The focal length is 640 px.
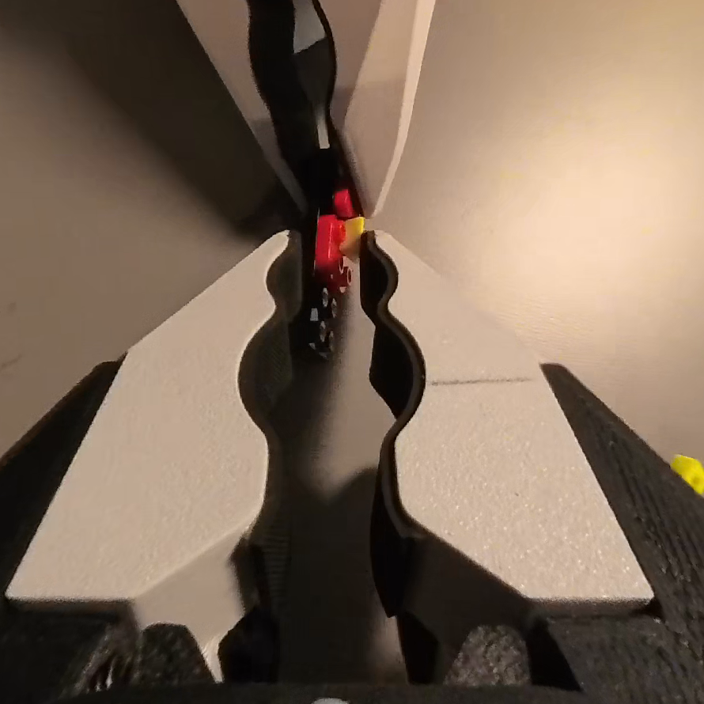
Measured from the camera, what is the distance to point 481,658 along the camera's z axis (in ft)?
0.20

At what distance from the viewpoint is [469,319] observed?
0.10 m

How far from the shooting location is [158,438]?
3.30 inches

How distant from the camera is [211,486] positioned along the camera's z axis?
78mm

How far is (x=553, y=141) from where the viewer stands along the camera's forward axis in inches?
7.08

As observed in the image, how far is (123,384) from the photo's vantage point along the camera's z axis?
0.302 feet

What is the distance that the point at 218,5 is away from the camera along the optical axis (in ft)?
0.44

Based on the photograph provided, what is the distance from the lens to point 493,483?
0.08 m

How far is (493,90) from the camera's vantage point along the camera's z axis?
0.591ft
